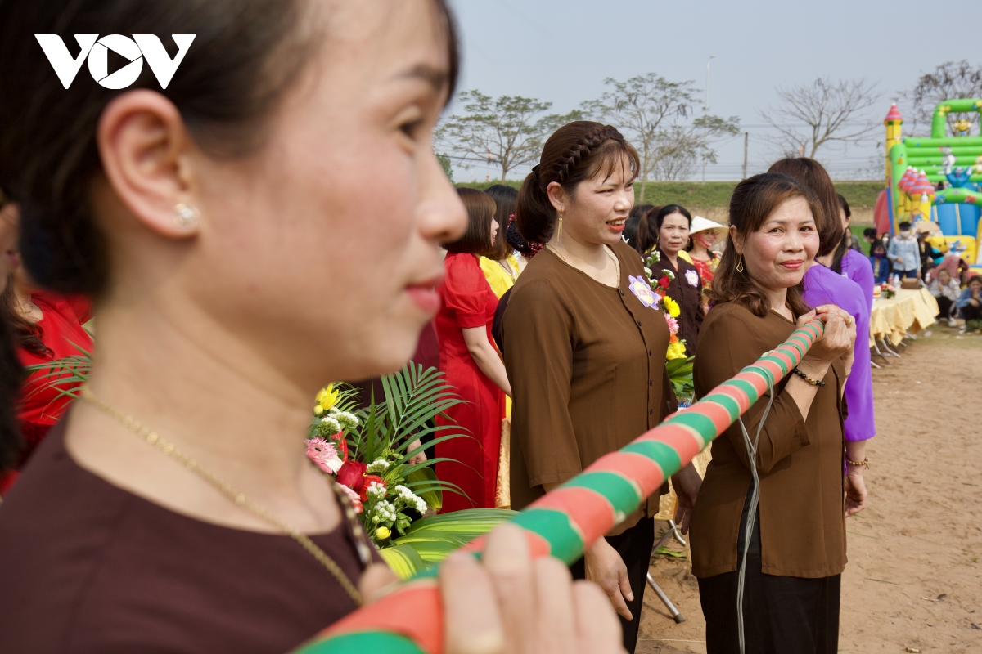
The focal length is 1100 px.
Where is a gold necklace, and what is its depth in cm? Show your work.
Pixel: (241, 496)
Edges: (80, 392), (365, 563)
Size in the image = sqrt((365 - 80)^2 + (563 - 392)^2) = 332 px
True size: about 16.0 cm
Depth = focal length * true size / size in the image = 1100 * 16.0 / 332 = 53.0 cm
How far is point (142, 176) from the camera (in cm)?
51.2
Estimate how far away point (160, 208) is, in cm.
51.4
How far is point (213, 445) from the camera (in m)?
0.533
